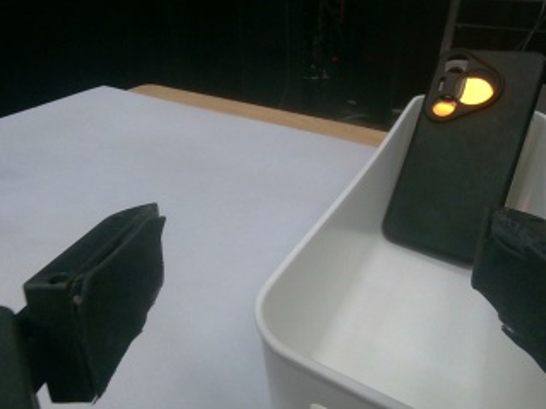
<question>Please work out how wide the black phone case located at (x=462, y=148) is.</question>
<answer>7.5 centimetres</answer>
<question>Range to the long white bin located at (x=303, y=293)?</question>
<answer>17.2 centimetres</answer>
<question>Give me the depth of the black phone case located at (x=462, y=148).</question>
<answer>28.0 centimetres</answer>
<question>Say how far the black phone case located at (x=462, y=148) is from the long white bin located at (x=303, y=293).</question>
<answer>18.7 centimetres</answer>
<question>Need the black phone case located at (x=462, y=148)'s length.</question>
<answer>16.3 centimetres</answer>
